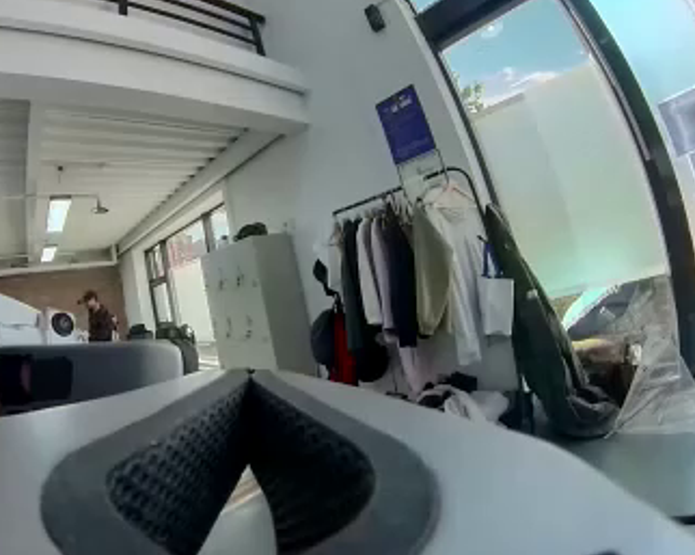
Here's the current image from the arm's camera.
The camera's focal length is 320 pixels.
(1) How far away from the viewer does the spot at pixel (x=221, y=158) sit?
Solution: 118.5 in
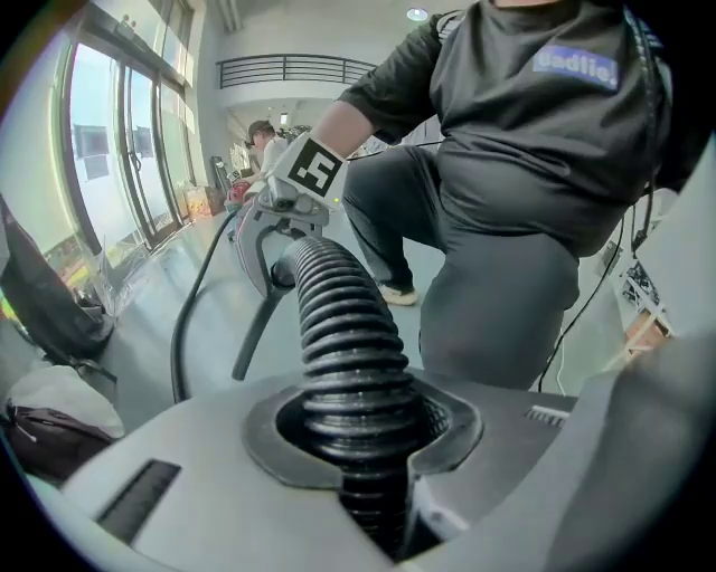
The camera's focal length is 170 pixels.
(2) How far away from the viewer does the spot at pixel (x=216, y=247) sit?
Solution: 46.4 in
